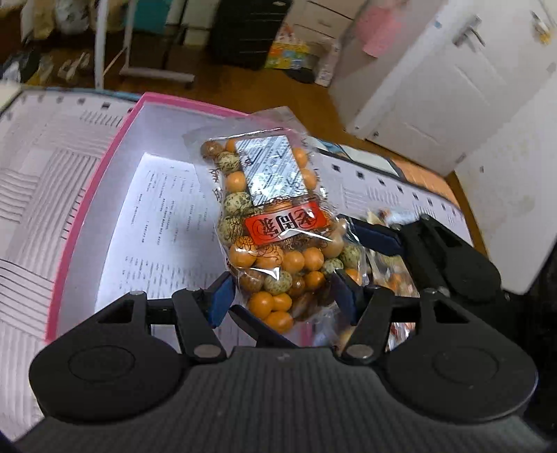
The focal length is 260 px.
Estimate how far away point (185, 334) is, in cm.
6.7
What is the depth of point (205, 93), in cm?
111.7
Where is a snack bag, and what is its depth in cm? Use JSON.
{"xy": [274, 223], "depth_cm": 15.3}
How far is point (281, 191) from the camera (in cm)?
16.1
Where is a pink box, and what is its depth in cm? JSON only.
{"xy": [104, 167], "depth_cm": 20.3}
